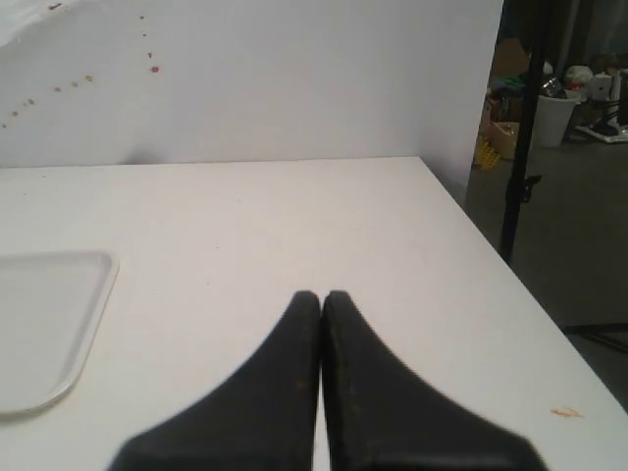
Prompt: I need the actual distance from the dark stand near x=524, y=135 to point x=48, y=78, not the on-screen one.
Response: 69.3 cm

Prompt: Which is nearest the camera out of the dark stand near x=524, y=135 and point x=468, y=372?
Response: point x=468, y=372

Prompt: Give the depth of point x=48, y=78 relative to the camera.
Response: 62.8 cm

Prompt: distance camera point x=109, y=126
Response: 67.2 cm

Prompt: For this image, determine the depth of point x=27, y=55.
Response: 61.0 cm

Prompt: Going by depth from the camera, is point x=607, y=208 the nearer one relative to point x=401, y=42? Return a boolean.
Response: false

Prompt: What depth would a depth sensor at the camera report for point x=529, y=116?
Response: 74.5 cm

